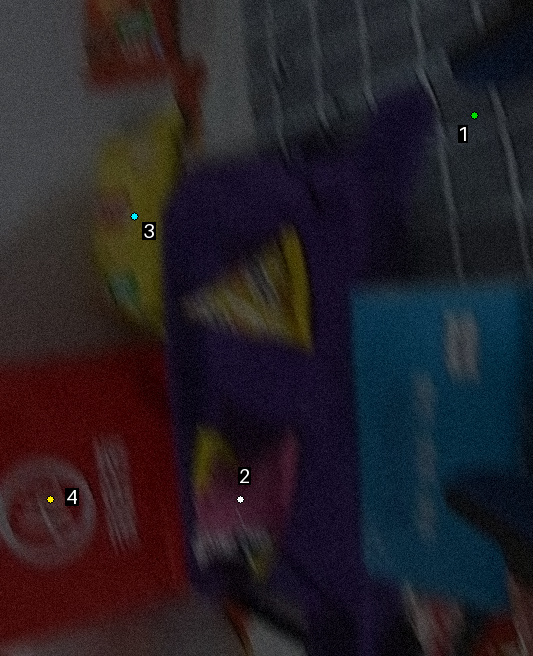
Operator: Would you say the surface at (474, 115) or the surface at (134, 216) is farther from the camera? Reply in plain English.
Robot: It's the surface at (134, 216).
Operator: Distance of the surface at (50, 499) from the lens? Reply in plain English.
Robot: That's 392 millimeters.
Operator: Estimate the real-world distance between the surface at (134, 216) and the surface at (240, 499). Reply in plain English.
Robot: ~253 millimeters
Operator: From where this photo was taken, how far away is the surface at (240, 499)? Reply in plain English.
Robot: I'd estimate 353 millimeters.
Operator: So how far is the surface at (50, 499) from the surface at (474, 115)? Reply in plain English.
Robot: That's roughly 396 millimeters.
